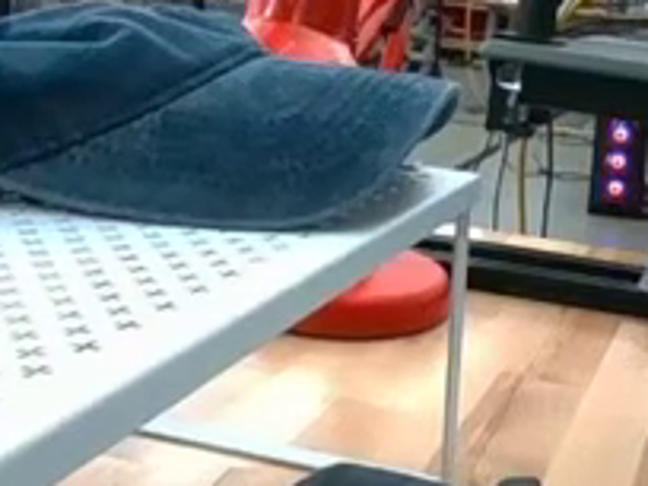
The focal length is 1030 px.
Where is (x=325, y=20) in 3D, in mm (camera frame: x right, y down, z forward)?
(4, -114, 560)

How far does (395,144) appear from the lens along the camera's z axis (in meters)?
0.366

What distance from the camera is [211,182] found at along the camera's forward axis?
357 mm

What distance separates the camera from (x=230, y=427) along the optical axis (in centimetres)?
55.5

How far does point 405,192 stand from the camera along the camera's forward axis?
0.399 m

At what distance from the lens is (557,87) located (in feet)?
3.437

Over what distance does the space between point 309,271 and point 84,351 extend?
78mm

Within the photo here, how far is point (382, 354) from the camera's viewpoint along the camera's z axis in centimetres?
65.2

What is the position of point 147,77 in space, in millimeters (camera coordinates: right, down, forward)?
(-54, -52, 359)

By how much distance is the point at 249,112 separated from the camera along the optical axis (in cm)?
35.6

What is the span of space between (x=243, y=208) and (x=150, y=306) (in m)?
0.086

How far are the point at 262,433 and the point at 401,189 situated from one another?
0.199m

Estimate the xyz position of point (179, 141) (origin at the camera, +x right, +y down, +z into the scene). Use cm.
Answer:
(-4.4, -3.2, 35.8)

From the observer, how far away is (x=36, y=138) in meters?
0.363

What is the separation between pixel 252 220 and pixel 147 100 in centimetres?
5.2

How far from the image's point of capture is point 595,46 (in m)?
1.086

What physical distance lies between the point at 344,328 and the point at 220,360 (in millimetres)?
426

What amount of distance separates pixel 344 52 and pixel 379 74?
174mm
